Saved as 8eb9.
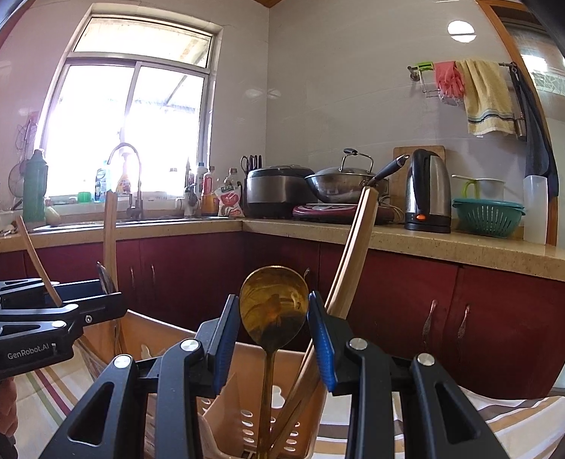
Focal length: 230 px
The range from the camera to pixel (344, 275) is 115 millimeters.
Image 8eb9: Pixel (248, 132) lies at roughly 1529 millimeters from the camera.
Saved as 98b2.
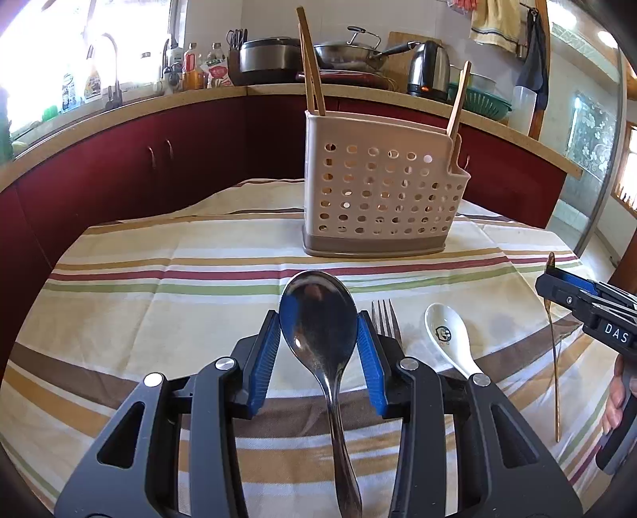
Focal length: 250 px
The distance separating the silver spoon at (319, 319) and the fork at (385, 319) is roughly 107 millimeters.
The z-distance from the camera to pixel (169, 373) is 146 millimeters.
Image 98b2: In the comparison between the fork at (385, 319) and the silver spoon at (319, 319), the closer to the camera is the silver spoon.
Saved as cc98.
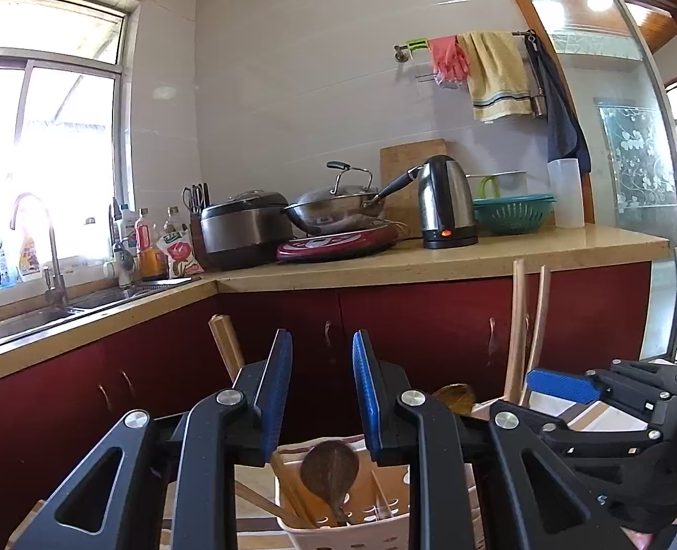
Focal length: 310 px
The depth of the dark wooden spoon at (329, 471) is 152 millimeters.
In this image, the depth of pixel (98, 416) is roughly 415 millimeters.
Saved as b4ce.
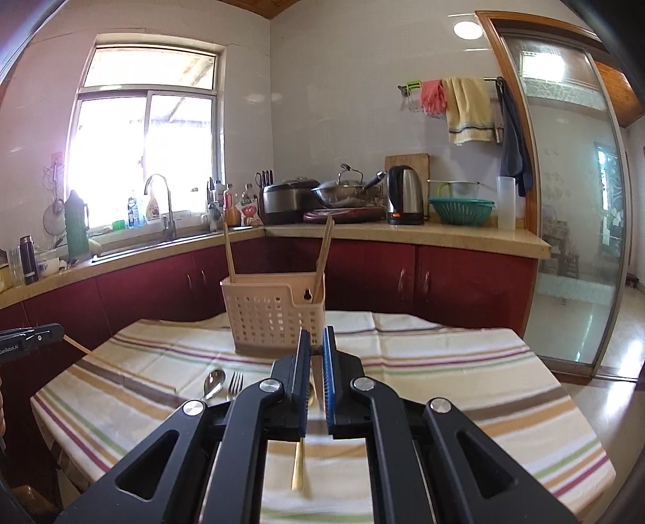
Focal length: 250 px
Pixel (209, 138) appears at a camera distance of 1479 millimeters.
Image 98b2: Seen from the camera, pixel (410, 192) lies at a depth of 225 millimeters.
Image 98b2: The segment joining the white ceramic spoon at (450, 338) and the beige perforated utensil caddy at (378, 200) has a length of 145 millimeters.
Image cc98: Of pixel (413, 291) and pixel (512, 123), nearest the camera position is pixel (413, 291).
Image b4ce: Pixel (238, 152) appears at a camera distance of 1559 millimeters.
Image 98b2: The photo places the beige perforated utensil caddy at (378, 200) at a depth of 228 millimeters.
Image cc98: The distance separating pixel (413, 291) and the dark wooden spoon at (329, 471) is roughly 477 millimeters.
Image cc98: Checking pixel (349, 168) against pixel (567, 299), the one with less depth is pixel (567, 299).
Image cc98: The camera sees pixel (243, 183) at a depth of 1381 millimeters.
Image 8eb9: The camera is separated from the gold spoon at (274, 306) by 111 millimeters.
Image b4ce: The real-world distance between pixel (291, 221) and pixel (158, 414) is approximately 1071 millimeters.
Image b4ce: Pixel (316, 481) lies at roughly 194 millimeters from the camera.
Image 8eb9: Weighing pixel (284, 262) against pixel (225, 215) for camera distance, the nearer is pixel (284, 262).
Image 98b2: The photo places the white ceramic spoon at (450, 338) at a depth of 185 millimeters.
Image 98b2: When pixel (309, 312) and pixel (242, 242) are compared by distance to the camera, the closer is pixel (309, 312).
